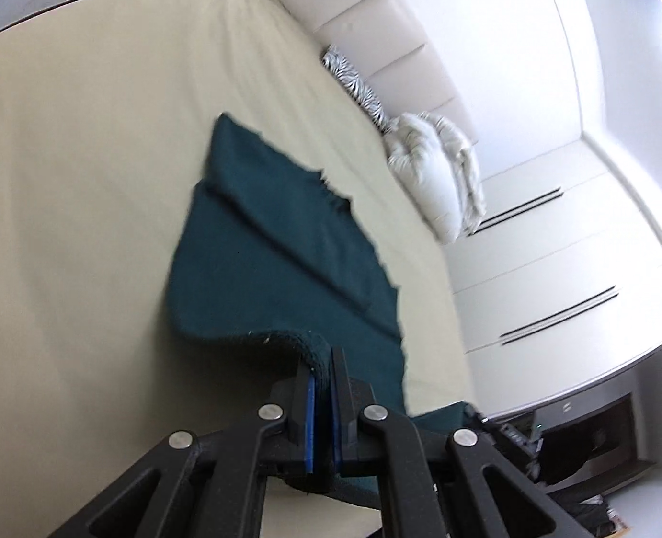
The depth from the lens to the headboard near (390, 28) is 4.4 ft.
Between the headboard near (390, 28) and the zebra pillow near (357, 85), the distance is 1.6 ft.
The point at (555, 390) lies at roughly 4.7 ft from the camera.
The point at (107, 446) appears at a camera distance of 0.4 ft.
